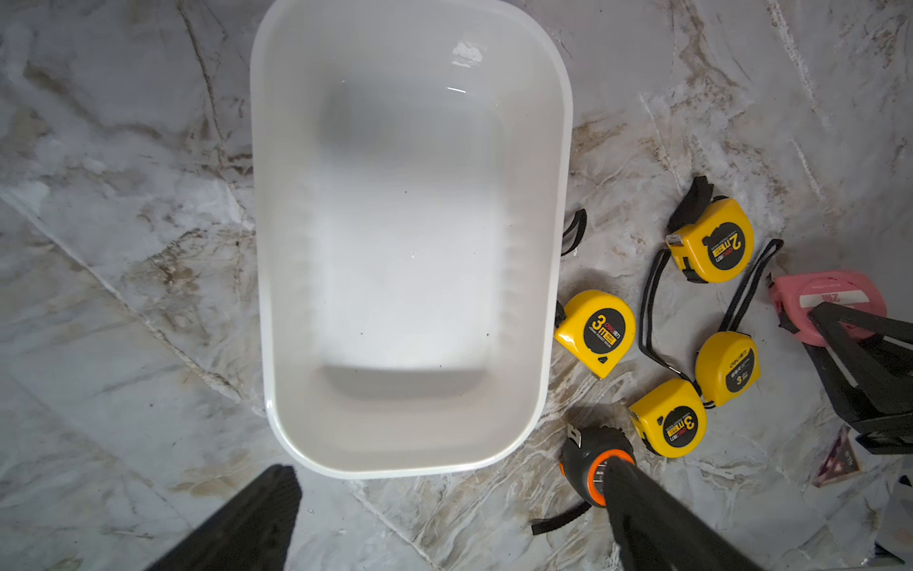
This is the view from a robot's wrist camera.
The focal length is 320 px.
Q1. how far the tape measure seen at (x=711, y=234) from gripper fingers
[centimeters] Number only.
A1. 27.6

